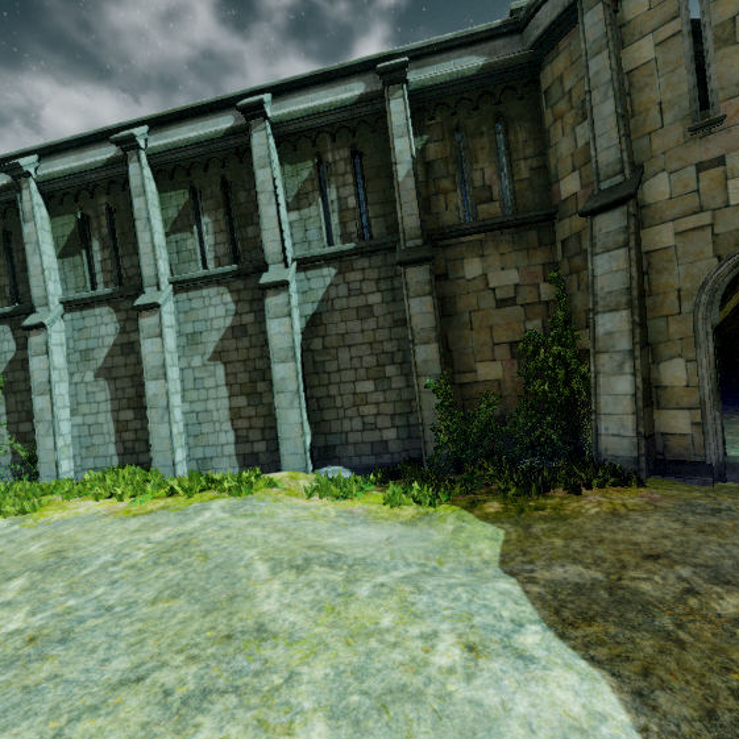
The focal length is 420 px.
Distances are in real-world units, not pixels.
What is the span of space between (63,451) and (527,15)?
16.4 metres

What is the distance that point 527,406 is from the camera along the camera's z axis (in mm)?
9637

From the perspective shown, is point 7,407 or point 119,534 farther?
point 7,407

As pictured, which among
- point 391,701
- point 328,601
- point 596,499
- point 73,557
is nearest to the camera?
point 391,701

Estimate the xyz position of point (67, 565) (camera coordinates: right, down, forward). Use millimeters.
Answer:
(-4219, 2755, 5947)

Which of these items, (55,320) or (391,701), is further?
(55,320)

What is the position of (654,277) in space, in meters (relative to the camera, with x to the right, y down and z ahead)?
(5.48, -1.77, 8.01)

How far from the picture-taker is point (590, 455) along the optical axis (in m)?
8.45

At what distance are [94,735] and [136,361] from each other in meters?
11.0

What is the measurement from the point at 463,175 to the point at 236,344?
9.06 metres

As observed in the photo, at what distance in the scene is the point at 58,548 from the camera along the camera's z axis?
6.78 metres

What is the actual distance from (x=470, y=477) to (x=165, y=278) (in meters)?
9.73

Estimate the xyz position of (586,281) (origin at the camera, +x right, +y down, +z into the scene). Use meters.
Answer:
(4.80, -1.94, 9.22)

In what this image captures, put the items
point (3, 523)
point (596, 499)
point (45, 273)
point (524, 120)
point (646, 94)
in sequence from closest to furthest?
point (596, 499), point (646, 94), point (3, 523), point (524, 120), point (45, 273)

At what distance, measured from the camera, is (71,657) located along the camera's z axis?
374 cm

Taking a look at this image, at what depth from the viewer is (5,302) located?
1344cm

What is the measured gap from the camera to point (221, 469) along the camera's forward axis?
1151 centimetres

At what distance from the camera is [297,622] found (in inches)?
150

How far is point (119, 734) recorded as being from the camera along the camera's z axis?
110 inches

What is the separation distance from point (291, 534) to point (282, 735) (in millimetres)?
3907

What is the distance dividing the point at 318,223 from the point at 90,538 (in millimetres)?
8555

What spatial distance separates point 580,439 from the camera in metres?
9.54

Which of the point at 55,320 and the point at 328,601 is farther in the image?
the point at 55,320
